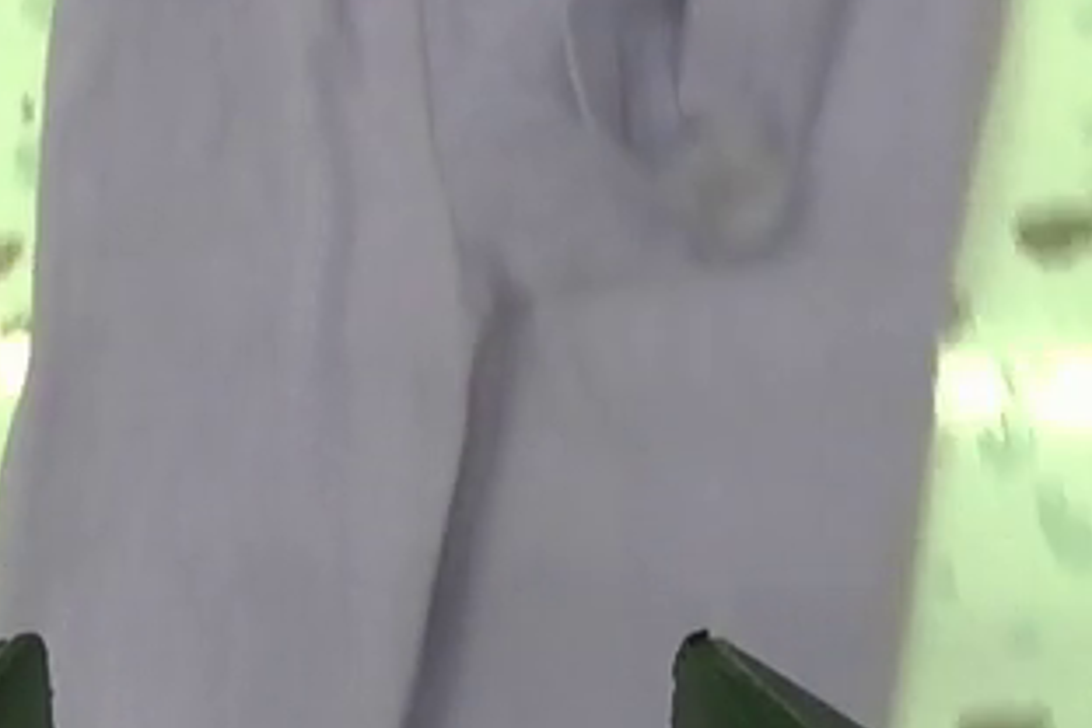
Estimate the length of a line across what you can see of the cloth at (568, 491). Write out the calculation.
True size ≈ 21.7 cm
Edges: (20, 425), (913, 533)
Apparent size = √((913 − 20)² + (533 − 425)²) = 900 px
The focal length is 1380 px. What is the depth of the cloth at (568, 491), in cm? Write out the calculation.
Depth = focal length × true size ÷ apparent size = 1380 × 21.7 ÷ 900 = 33.3 cm
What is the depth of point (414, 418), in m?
0.327
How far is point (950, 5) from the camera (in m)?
0.289
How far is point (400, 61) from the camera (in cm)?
32.3
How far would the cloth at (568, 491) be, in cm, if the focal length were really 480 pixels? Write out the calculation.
Depth = focal length × true size ÷ apparent size = 480 × 21.7 ÷ 900 = 11.6 cm
